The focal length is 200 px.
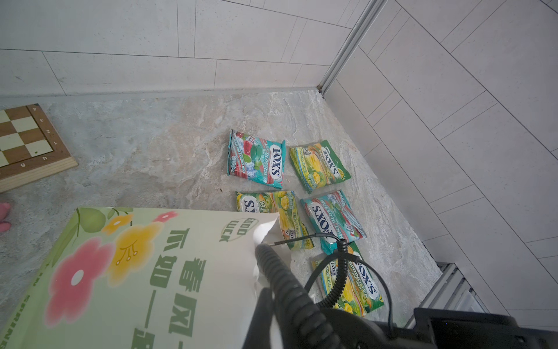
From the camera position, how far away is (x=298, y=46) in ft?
2.044

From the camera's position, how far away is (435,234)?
2.098 ft

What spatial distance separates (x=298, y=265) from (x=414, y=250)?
0.403 meters

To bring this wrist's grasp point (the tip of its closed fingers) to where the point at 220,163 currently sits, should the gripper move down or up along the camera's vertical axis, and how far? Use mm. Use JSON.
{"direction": "up", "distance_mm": 99}

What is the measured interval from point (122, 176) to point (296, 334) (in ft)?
1.392

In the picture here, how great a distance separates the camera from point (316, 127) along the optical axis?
2.191ft

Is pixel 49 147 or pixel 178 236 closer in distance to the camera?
pixel 178 236

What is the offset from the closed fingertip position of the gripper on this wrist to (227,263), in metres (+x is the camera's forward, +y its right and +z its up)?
(0.037, -0.028, 0.002)

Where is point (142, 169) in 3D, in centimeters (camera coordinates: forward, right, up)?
(38.8, -25.6, 2.8)

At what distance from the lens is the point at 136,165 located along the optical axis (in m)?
0.387

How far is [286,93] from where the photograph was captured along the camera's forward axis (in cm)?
69.0

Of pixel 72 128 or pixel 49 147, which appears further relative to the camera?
pixel 72 128

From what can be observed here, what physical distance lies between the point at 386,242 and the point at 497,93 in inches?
17.05

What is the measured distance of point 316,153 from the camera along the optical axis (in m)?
0.604

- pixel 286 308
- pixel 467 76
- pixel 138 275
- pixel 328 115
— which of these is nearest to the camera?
pixel 286 308

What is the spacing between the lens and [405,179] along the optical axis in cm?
67.6

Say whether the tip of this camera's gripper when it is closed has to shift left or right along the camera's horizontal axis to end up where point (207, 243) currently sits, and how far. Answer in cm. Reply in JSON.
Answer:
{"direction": "left", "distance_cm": 4.7}

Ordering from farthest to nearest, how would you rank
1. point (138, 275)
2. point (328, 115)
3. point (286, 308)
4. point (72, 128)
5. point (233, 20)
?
1. point (328, 115)
2. point (233, 20)
3. point (72, 128)
4. point (138, 275)
5. point (286, 308)

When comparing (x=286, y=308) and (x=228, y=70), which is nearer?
(x=286, y=308)

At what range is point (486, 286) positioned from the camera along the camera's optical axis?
56.3 centimetres

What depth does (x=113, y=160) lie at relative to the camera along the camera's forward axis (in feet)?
1.233

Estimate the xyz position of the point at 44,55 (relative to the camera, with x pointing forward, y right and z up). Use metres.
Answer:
(0.368, -0.427, 0.230)

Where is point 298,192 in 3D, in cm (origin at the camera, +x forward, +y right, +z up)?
(52.0, 7.6, -1.9)

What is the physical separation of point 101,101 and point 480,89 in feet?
2.956

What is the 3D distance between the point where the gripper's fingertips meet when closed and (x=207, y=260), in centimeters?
6.2

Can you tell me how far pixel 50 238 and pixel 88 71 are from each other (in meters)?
0.331

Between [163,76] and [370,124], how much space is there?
0.695 m
